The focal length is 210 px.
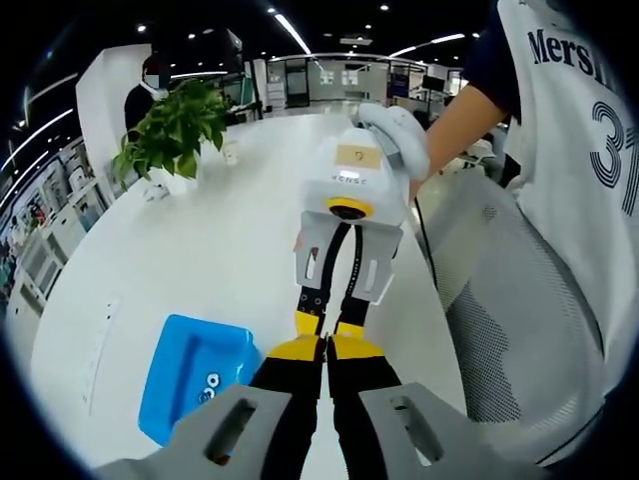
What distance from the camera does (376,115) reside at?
111mm

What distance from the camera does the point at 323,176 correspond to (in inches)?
4.30

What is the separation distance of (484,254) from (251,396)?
0.33 meters

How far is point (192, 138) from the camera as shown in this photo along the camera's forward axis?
42.6 centimetres

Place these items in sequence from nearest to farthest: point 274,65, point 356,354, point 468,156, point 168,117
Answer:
point 356,354, point 168,117, point 468,156, point 274,65

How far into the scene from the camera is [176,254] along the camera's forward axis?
0.35m

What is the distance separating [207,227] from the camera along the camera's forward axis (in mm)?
413

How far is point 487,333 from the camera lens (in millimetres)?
204

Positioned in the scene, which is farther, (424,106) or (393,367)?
(424,106)

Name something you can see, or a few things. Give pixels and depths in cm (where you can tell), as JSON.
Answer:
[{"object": "blue container", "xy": [181, 371], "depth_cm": 18.6}, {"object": "potted plant", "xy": [175, 124], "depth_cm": 35.8}, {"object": "grey mesh chair", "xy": [499, 331]}]

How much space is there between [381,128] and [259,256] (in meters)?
0.29

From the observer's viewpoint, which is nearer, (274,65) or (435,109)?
(435,109)

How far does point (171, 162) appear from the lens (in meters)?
0.41

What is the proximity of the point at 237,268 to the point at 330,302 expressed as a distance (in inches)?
6.47

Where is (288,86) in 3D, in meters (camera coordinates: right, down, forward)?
(-1.031, -4.519, 4.936)

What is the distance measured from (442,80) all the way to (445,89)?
2.033 feet

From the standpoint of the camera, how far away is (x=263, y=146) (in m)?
0.81

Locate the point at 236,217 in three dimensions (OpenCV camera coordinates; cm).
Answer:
(-19.1, -5.0, 43.3)
